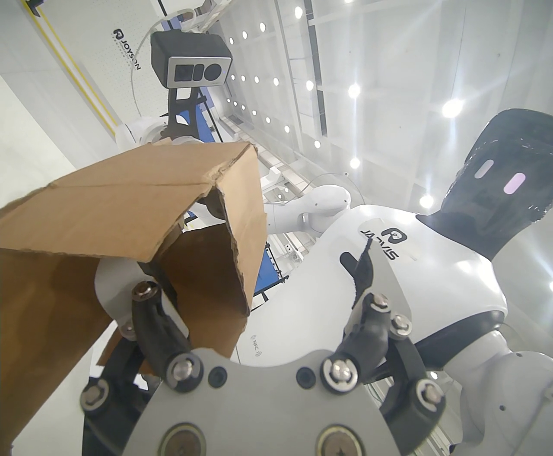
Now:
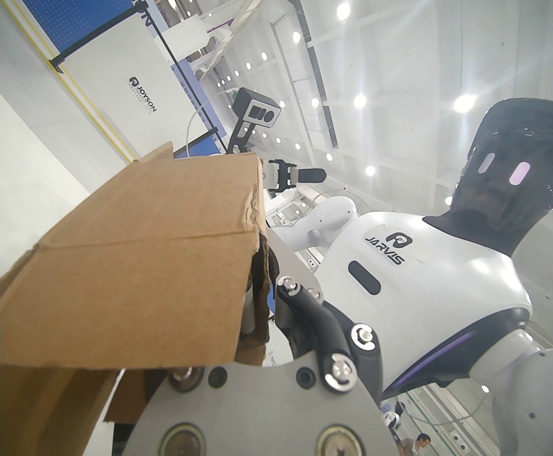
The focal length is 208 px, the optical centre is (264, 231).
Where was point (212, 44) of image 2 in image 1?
[208, 5]
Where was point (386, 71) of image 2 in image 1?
[384, 64]
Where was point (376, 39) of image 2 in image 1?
[379, 29]
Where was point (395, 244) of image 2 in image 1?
[390, 239]
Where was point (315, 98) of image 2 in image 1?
[310, 80]
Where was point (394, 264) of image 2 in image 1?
[388, 259]
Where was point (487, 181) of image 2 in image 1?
[481, 187]
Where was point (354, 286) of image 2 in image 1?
[345, 277]
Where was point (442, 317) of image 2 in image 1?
[428, 313]
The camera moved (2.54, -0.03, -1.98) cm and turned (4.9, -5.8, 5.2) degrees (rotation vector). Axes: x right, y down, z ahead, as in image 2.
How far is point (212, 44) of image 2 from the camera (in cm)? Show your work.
Same point in image 1: (208, 5)
Lens distortion: too large to triangulate
Depth by eye ≈ 564.5 cm
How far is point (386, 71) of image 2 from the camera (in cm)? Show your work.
Same point in image 1: (384, 64)
Lens distortion: too large to triangulate
Depth by eye ≈ 363.9 cm
